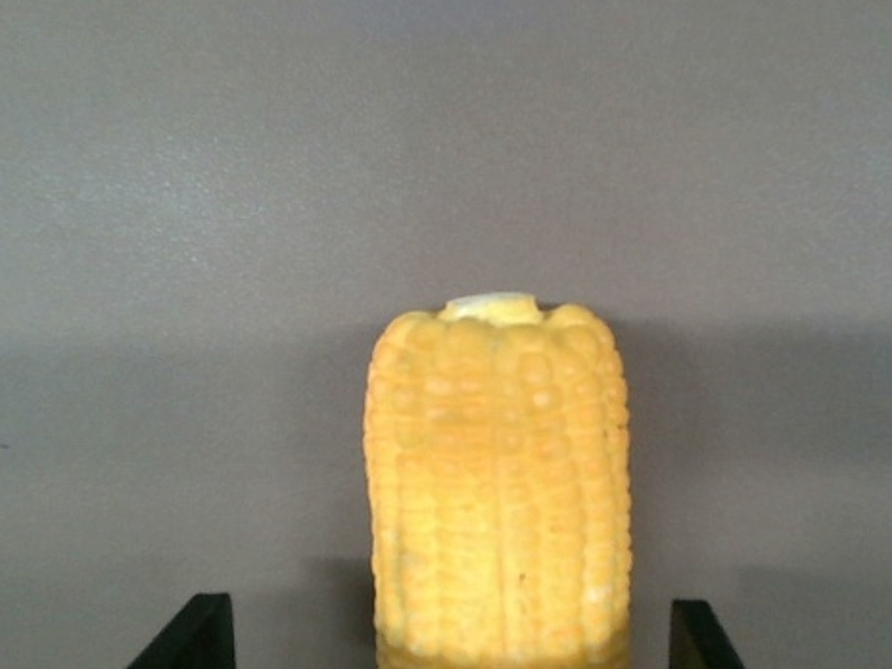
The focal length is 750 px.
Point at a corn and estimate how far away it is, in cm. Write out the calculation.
Position in the image: (499, 518)
Endpoints: (374, 554), (630, 547)
Size in the image = sqrt((630 - 374)^2 + (554 - 547)^2) = 256 px
Actual size ≈ 4.7 cm
Distance = focal length * actual size / size in the image = 750 * 4.7 / 256 = 13.8 cm
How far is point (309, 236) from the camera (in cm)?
16.8
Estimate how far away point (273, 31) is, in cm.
16.5
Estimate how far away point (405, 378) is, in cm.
13.0
